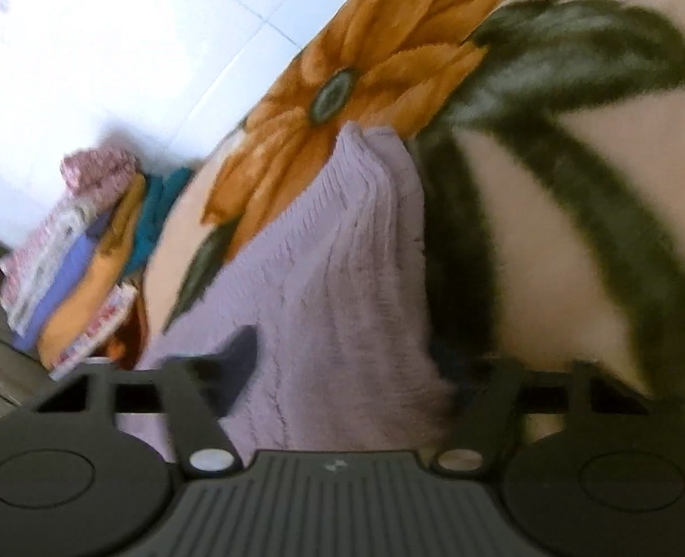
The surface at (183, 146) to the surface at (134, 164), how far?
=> As the crow flies, the surface at (183, 146) to the surface at (134, 164) is 11.1 centimetres.
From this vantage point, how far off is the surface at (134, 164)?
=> From the lens, the surface at (134, 164) is about 76.6 centimetres away.
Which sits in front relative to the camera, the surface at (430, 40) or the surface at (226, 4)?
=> Of the surface at (430, 40) and the surface at (226, 4), nearest the camera position is the surface at (430, 40).
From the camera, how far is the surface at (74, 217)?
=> The camera depth at the surface at (74, 217) is 59.2 centimetres.
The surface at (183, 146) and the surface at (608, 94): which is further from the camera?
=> Checking the surface at (183, 146) against the surface at (608, 94), the farther from the camera turns out to be the surface at (183, 146).
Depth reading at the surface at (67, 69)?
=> The camera depth at the surface at (67, 69) is 61.8 centimetres.
